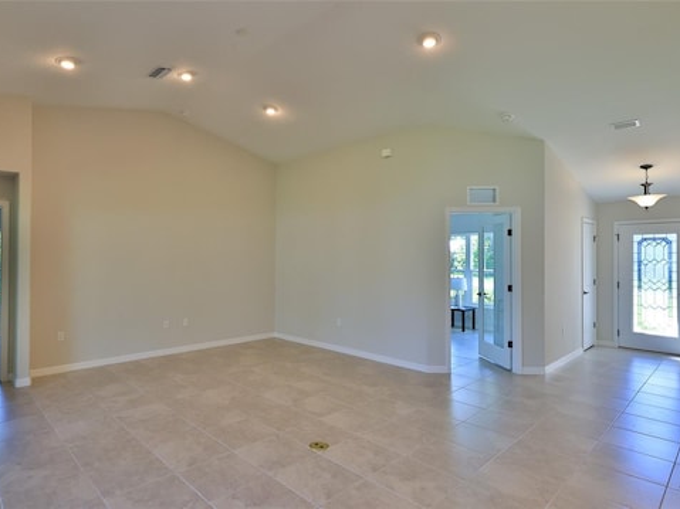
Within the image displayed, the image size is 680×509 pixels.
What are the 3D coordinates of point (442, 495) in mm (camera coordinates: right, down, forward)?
(630, 1504, 2764)

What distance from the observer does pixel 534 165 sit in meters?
5.55

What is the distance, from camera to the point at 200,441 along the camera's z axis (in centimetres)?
343

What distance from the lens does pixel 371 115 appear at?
5.57 meters

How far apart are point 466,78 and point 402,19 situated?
3.52 feet

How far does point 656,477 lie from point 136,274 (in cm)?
588

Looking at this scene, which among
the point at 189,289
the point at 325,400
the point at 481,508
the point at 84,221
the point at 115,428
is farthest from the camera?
the point at 189,289

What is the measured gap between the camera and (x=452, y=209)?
5745 millimetres

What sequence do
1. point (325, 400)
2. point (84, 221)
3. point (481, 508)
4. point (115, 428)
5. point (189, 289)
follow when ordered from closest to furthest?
point (481, 508) < point (115, 428) < point (325, 400) < point (84, 221) < point (189, 289)

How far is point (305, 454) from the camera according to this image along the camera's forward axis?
328cm

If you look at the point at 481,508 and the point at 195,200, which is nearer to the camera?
the point at 481,508

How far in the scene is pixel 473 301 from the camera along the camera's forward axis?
964cm

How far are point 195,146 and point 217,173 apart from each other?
0.55 m

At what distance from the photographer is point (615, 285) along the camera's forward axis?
301 inches

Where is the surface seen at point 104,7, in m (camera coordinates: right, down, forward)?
(-1.81, -1.89, 3.21)

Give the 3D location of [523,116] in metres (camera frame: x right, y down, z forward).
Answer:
(2.00, -1.52, 4.95)

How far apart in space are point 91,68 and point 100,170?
170 centimetres

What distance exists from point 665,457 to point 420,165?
3.87 metres

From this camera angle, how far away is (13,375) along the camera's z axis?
4846 millimetres

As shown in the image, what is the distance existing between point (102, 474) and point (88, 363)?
10.2 ft

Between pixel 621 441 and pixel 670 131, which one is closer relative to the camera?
pixel 621 441

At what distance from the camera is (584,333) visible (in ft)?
23.6

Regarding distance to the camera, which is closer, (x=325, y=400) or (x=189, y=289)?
(x=325, y=400)
